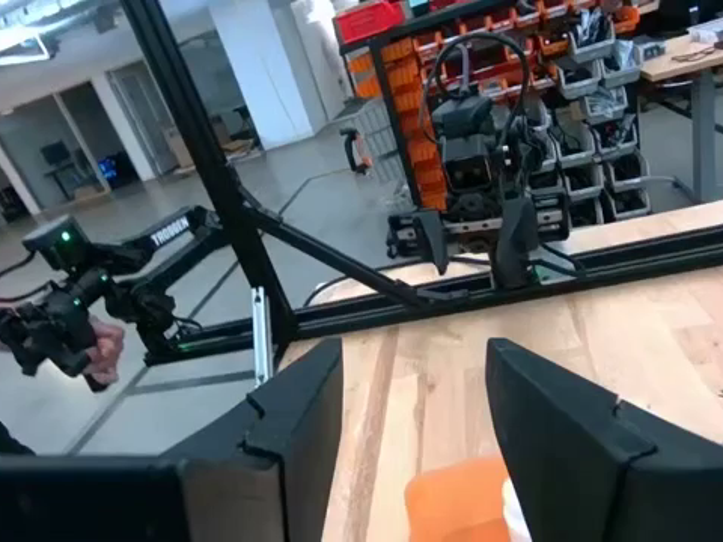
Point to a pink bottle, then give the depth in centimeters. no pink bottle in this image
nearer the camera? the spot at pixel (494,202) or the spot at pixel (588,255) the spot at pixel (494,202)
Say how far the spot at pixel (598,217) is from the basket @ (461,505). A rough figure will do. about 227 centimetres
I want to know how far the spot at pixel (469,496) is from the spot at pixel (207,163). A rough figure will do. about 51 centimetres
